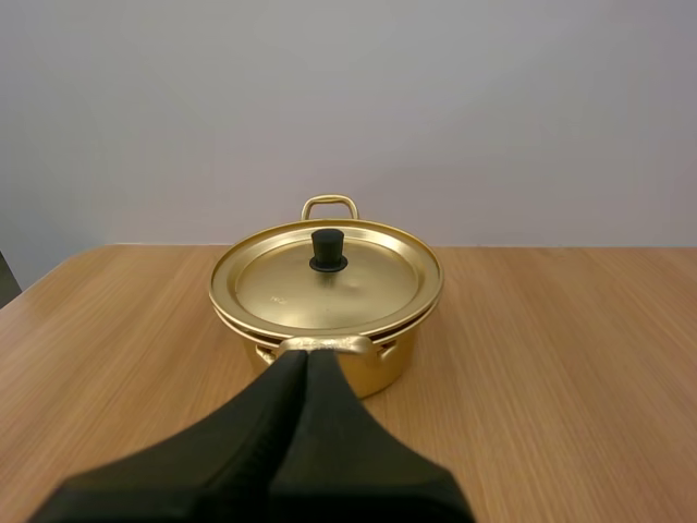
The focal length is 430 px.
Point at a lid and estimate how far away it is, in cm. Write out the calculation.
Position in the image: (306, 277)
Opposite edges: (214, 270), (437, 262)
Apparent size = sqrt((437 - 214)^2 + (270 - 262)^2) = 223 px
Real size ≈ 15.8 cm
Distance = focal length * real size / apparent size = 430 * 15.8 / 223 = 30.5 cm
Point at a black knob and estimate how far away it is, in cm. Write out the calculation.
Position in the image: (328, 240)
Opposite edges: (328, 229), (328, 271)
Apparent size = 271 - 229 = 42 px
Real size ≈ 3.0 cm
Distance = focal length * real size / apparent size = 430 * 3.0 / 42 = 30.7 cm
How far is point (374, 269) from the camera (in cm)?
30.4
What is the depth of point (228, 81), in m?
0.410
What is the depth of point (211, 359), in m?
0.330
